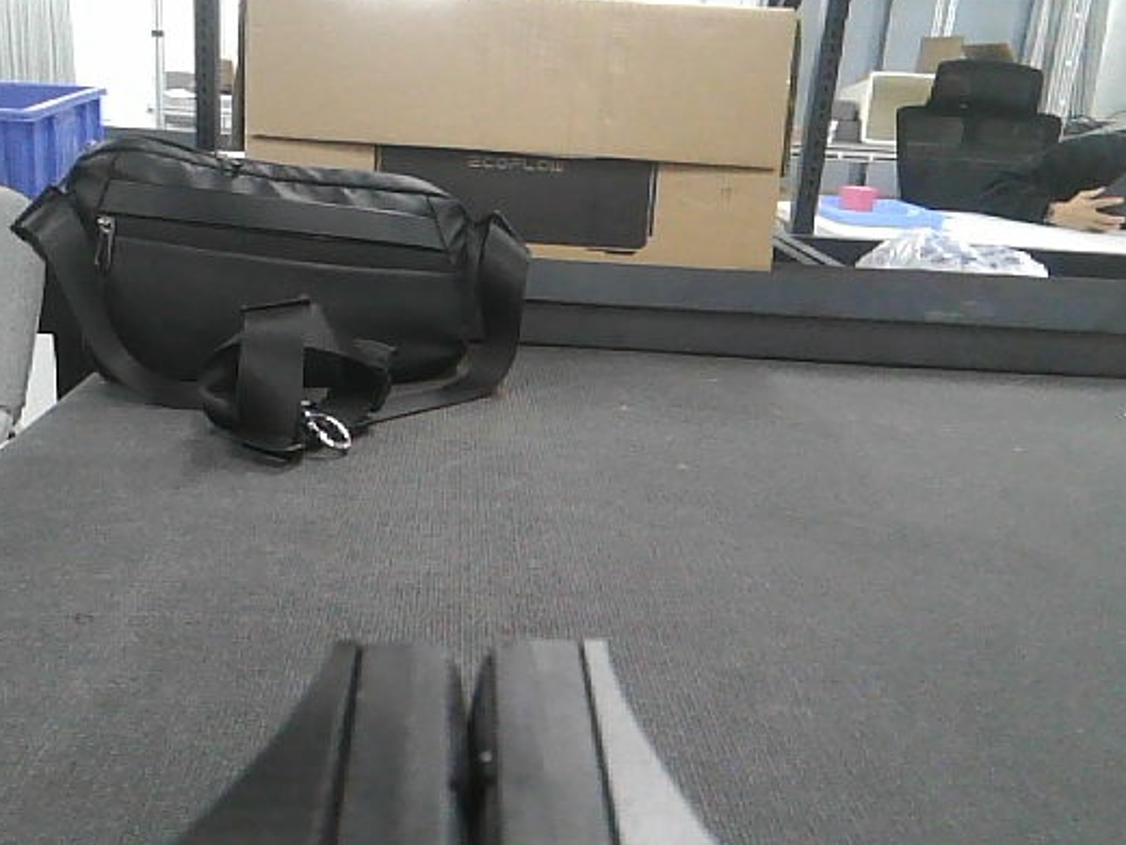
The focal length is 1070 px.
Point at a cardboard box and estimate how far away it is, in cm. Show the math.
Pixel: (620, 124)
Edges: (243, 109), (782, 140)
Apparent span = sqrt((782 - 243)**2 + (140 - 109)**2) = 540 px
Actual span ~ 44.7 cm
Distance = focal length * actual span / apparent span = 1070 * 44.7 / 540 = 88.6 cm
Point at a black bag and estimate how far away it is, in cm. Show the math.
Pixel: (230, 287)
Edges: (50, 272), (517, 342)
Apparent span = sqrt((517 - 50)**2 + (342 - 272)**2) = 472 px
Actual span ~ 32.4 cm
Distance = focal length * actual span / apparent span = 1070 * 32.4 / 472 = 73.4 cm
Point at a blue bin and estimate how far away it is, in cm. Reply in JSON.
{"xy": [14, 135], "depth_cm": 137.7}
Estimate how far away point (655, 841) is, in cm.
7.9
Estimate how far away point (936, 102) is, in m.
2.818
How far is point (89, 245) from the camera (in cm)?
73.1
